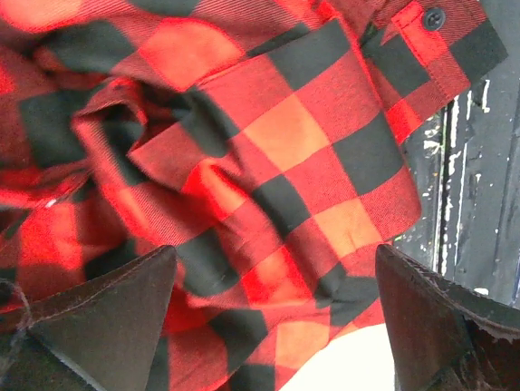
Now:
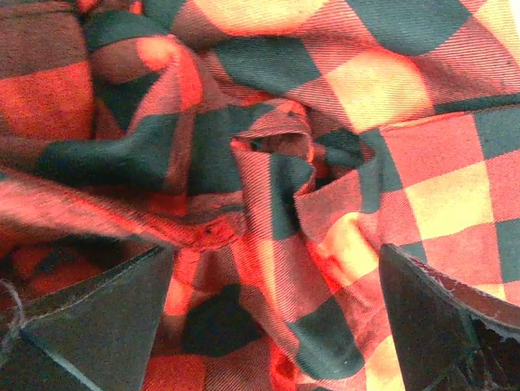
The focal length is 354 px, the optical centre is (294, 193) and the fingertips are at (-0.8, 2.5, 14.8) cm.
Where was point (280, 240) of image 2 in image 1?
[133, 189]
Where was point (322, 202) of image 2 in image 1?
[156, 153]
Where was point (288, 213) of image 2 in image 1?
[134, 167]
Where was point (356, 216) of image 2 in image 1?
[211, 161]
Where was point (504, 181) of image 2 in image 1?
[320, 107]
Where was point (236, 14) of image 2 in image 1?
[27, 14]
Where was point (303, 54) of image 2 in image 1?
[116, 36]
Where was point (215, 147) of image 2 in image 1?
[47, 127]
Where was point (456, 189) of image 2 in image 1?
[284, 122]
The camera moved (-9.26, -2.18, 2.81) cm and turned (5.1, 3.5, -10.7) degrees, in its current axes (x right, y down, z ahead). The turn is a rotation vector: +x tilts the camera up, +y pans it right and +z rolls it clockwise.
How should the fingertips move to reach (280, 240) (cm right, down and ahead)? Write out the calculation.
In image 1: (133, 189)
Lens distortion: small
Corrected for the turn = (133, 189) rotated by (-5.1, -3.5, 10.7) degrees = (107, 188)
Disparity in x = 107 - 280 = -173 px
Pixels from centre = 107 - 294 = -187 px
Depth = (focal length * move right - pixels from centre * move ahead) / disparity = (354 * (-9.26) - (-187) * 2.81) / (-173) = (-3278.04 - (-525.47)) / (-173) = -2752.57 / (-173) = 15.9 cm
Right of the camera = (x - centre x) * depth / focal length = (280 - 294) * 15.9 / 354 = -0.6 cm
Down from the camera = (y - centre y) * depth / focal length = (240 - 193) * 15.9 / 354 = 2.1 cm
Offset = (right, down, depth) - fingertips = (-0.6, 2.1, 15.9) - (-0.8, 2.5, 14.8) = (0.2, -0.4, 1.1) cm
If I closed now, would that point be between the fingertips? maybe
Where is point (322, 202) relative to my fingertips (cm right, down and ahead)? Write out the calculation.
In image 1: (156, 153)
Lens distortion: small
Corrected for the turn = (156, 153) rotated by (-5.1, -3.5, 10.7) degrees = (139, 157)
Disparity in x = 139 - 322 = -183 px
Pixels from centre = 139 - 294 = -155 px
Depth = (focal length * move right - pixels from centre * move ahead) / disparity = (354 * (-9.26) - (-155) * 2.81) / (-183) = (-3278.04 - (-435.55)) / (-183) = -2842.49 / (-183) = 15.5 cm
Right of the camera = (x - centre x) * depth / focal length = (322 - 294) * 15.5 / 354 = 1.2 cm
Down from the camera = (y - centre y) * depth / focal length = (202 - 193) * 15.5 / 354 = 0.4 cm
Offset = (right, down, depth) - fingertips = (1.2, 0.4, 15.5) - (-0.8, 2.5, 14.8) = (2.0, -2.1, 0.7) cm
If I closed now, would that point be between the fingertips? no
